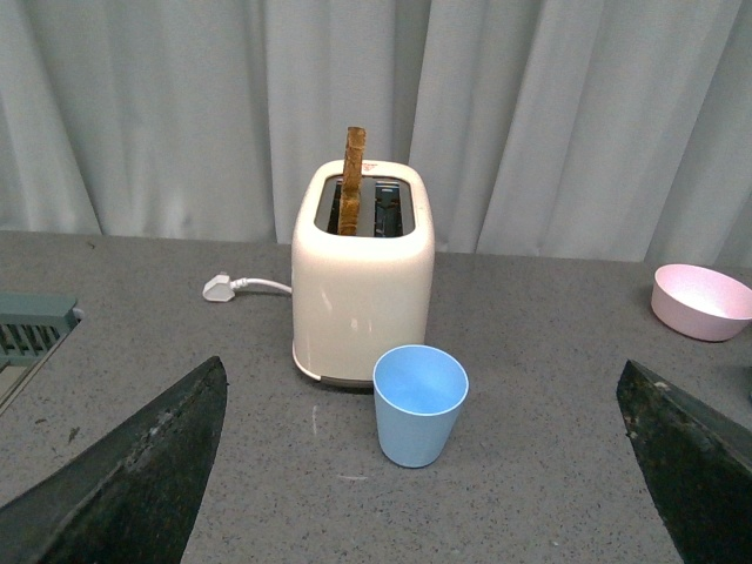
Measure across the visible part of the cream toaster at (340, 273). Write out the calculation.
Actual size ≈ 12.2 cm
Edges: (291, 273), (431, 273)
Apparent size = 431 − 291 = 140 px
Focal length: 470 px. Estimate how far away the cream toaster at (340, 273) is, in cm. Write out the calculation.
Distance from the camera = focal length × actual size ÷ apparent size = 470 × 12.2 ÷ 140 = 41.0 cm
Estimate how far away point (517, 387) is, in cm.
48.9
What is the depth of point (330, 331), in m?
0.42
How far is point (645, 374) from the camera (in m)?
0.09
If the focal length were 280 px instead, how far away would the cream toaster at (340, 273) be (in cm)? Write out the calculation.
Distance from the camera = focal length × actual size ÷ apparent size = 280 × 12.2 ÷ 140 = 24.4 cm
